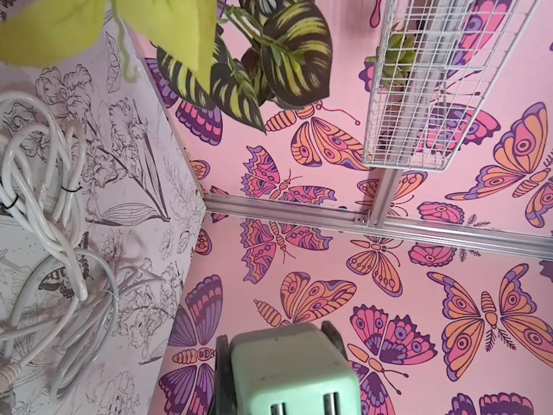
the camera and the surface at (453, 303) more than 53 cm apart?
yes
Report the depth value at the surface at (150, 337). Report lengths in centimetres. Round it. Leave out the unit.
63
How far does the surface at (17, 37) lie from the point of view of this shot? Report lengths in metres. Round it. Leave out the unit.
0.09
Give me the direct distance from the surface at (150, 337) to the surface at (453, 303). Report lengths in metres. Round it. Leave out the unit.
0.61
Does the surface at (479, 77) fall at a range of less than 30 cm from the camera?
no
